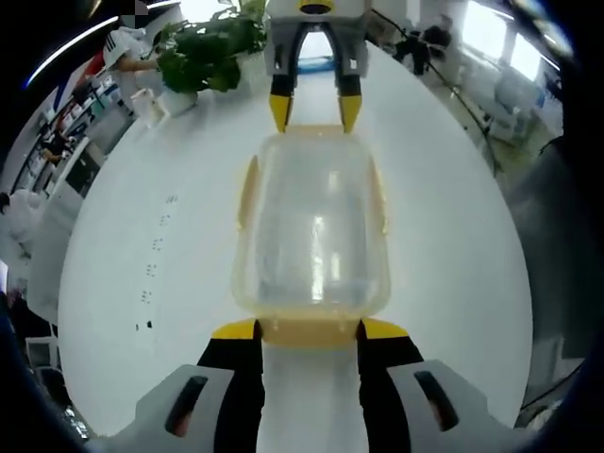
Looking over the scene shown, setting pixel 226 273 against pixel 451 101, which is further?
pixel 451 101

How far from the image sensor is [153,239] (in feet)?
0.83

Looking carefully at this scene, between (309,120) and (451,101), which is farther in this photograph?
(451,101)

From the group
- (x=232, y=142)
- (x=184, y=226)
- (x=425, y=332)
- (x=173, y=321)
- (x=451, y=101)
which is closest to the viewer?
(x=425, y=332)

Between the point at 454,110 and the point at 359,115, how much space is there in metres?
2.35

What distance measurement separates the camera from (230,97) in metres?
0.45

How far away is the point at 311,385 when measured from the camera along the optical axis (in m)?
0.15

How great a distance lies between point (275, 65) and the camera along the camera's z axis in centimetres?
14.8

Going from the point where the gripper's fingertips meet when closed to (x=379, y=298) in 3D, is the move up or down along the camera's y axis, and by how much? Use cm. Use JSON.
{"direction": "down", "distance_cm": 2.3}

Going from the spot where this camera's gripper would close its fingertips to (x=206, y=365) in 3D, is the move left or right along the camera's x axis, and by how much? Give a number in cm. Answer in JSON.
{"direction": "left", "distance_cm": 3.9}

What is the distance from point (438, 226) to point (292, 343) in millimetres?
226

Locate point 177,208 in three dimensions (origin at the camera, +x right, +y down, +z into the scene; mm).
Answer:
(-210, -30, 274)

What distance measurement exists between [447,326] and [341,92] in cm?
27.6

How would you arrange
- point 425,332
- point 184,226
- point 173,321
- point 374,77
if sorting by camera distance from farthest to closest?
point 374,77, point 184,226, point 173,321, point 425,332

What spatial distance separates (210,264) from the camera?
22.6 cm

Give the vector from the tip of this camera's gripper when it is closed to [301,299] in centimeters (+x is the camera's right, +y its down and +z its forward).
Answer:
(-0.3, 1.6, 5.0)

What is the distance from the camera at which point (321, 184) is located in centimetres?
22.8

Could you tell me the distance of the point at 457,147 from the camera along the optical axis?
289 millimetres

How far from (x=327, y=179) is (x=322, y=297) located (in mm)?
132

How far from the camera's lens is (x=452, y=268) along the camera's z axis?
19.5cm

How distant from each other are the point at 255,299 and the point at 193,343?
11.0 centimetres

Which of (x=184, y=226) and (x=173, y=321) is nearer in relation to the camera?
(x=173, y=321)

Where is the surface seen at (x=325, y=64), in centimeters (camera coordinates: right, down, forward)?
(5.3, -48.9, 45.7)

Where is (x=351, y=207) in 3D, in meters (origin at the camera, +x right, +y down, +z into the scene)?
(0.048, -0.021, 0.216)

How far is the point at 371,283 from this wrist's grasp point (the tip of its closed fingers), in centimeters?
8.8

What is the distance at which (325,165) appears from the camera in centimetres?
23.7

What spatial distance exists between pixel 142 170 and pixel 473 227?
26.47 inches
